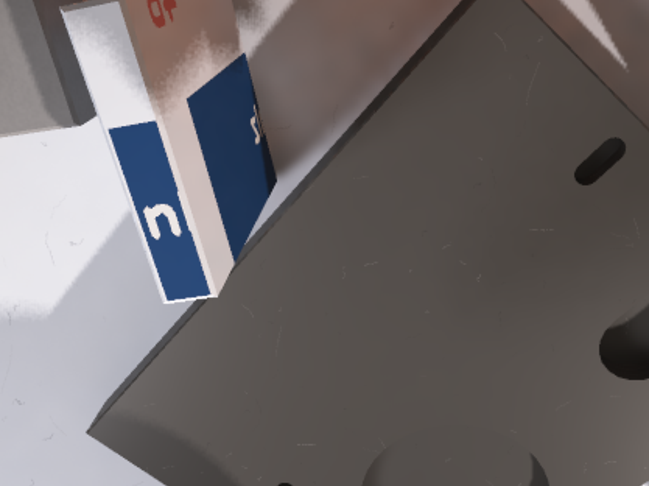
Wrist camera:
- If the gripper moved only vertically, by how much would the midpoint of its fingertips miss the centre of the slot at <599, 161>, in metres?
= 0.077
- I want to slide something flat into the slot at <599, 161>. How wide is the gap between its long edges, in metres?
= 0.006
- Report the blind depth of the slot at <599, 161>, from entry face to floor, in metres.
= 0.005
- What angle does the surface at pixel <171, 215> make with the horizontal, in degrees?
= 0
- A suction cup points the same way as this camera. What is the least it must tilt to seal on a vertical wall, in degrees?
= 66
